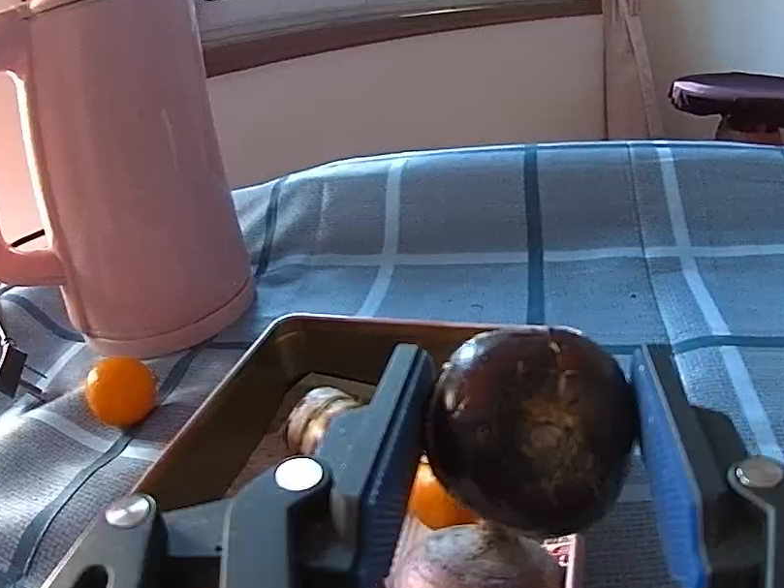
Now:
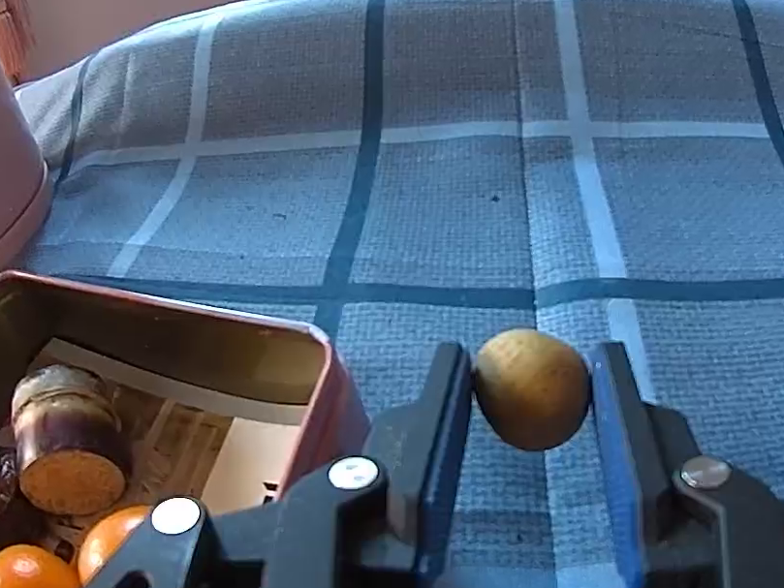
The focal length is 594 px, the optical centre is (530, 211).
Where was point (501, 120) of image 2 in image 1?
[629, 246]
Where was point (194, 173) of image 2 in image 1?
[394, 276]
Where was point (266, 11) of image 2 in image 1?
[440, 161]
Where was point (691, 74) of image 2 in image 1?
[758, 211]
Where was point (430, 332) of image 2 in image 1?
hidden
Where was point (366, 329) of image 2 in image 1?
hidden
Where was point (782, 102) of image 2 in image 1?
out of view
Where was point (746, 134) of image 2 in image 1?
out of view
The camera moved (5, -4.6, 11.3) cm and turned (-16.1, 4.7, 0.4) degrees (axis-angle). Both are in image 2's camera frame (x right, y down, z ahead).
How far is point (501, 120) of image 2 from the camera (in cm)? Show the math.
In image 1: (629, 246)
Lens distortion: small
Without the rotation = (629, 246) rotated by (16.1, -4.7, -0.4) degrees = (581, 77)
Disparity in x = 581 - 501 = 80 px
Pixels from centre = 581 - 530 = 51 px
Depth = (focal length * move right - pixels from centre * move ahead) / disparity = (594 * 5 - 51 * 11.3) / 80 = (2970 - 576.3) / 80 = 2393.7 / 80 = 29.9 cm
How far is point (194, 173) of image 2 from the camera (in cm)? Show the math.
In image 1: (394, 276)
Lens distortion: too large to triangulate
Depth by eye ≈ 27.3 cm
